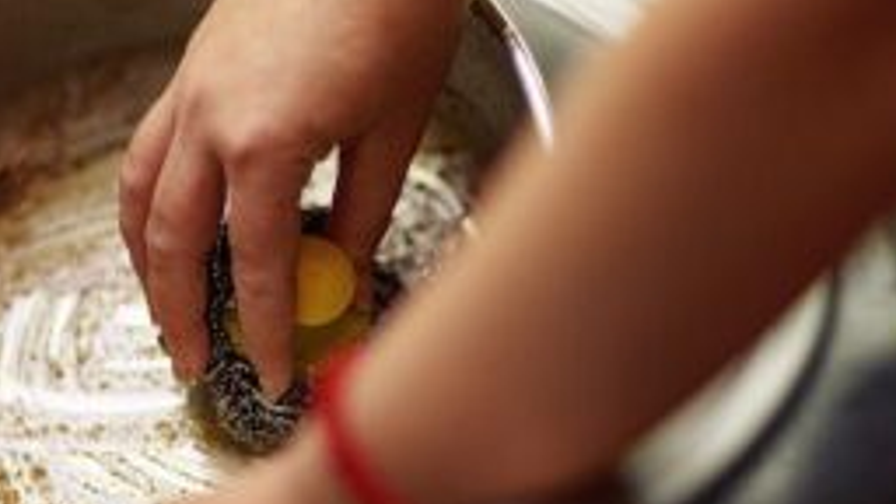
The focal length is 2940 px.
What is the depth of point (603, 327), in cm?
82.8
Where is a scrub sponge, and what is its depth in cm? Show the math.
Pixel: (309, 337)
Edge pixels: (218, 432), (341, 250)
Size in the image = √((341 − 218)² + (432 − 250)²) = 220 px
Physical size ≈ 8.8 cm
Distance from the camera = focal length × physical size / size in the image = 2940 × 8.8 / 220 = 117.6 cm
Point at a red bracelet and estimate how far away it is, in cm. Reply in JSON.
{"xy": [355, 456], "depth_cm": 88.0}
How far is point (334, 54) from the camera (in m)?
1.061
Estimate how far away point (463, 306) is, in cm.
84.4
